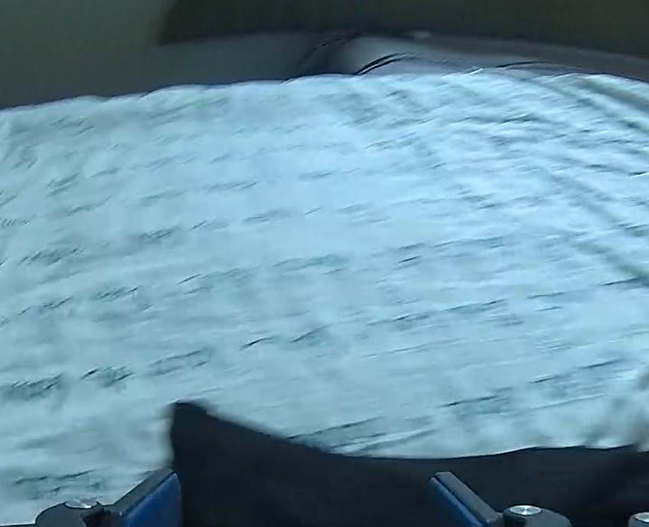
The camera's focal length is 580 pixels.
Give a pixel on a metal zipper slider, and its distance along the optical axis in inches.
I can't see the metal zipper slider here.
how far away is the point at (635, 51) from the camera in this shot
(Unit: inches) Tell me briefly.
That's 59.4 inches.
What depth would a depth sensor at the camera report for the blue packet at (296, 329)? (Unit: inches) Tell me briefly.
I can't see the blue packet here.
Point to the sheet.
(318, 262)
